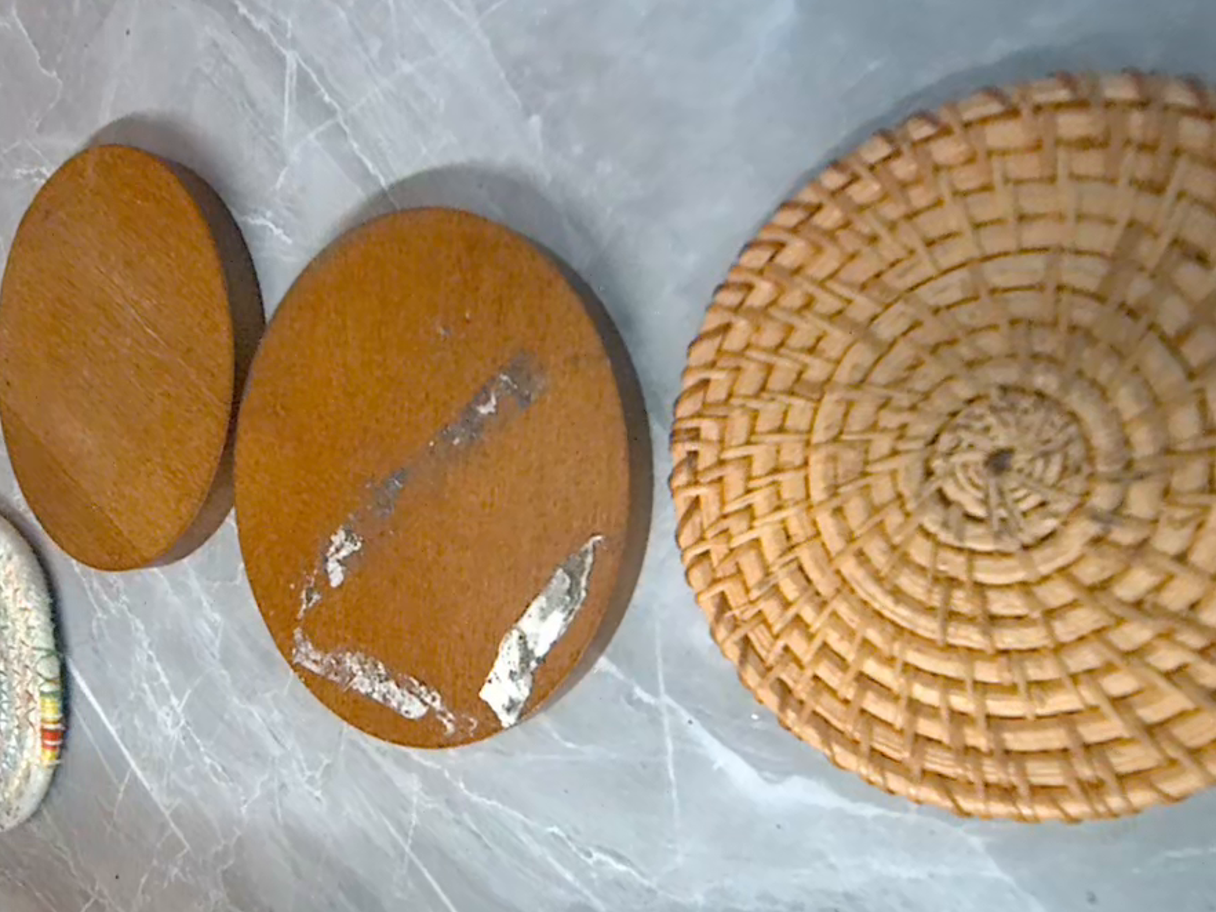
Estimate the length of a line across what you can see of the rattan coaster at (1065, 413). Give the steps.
Real size ≈ 10.4 cm
Opposite edges: (917, 116), (1213, 783)
Size in pixels = √((1213 − 917)² + (783 − 116)²) = 730 px
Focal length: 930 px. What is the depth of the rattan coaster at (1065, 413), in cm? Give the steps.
Depth = focal length × real size / size in pixels = 930 × 10.4 / 730 = 13.2 cm
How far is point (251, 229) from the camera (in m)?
0.24
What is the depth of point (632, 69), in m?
0.18
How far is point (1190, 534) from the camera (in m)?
0.13
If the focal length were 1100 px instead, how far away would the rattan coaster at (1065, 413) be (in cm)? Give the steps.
Depth = focal length × real size / size in pixels = 1100 × 10.4 / 730 = 15.7 cm
